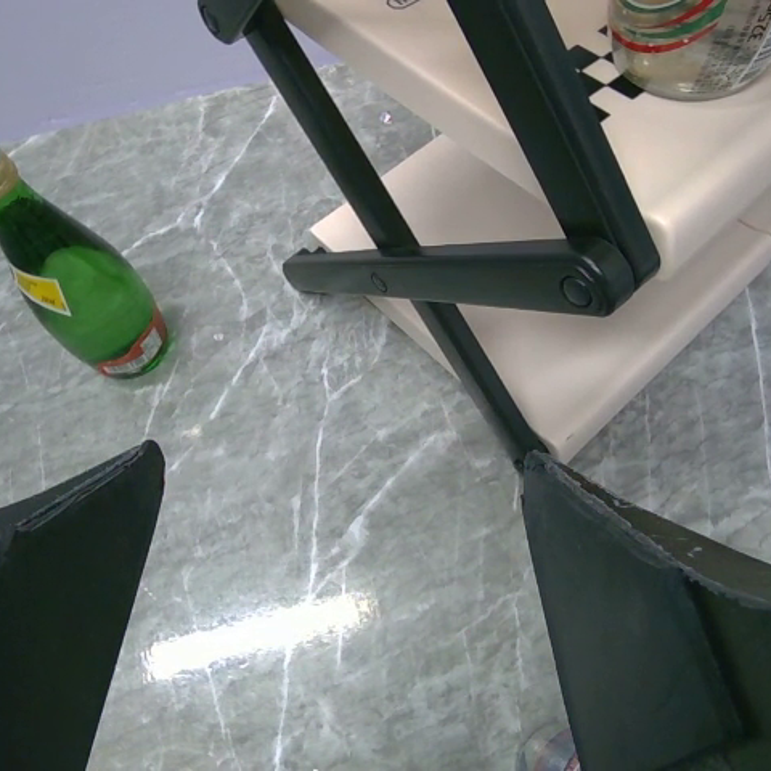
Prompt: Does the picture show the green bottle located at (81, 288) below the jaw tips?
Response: No.

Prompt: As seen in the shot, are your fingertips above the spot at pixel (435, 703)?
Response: Yes.

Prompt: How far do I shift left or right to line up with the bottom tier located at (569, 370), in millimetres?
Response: Should be 135 millimetres to the right.

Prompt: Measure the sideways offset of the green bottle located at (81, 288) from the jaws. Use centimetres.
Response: It comes to 16.6 centimetres to the left.

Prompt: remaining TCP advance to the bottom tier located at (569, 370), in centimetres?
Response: Looks like 18.8 centimetres.

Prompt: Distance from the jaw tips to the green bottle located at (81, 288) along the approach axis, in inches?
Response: Roughly 7.9 inches.

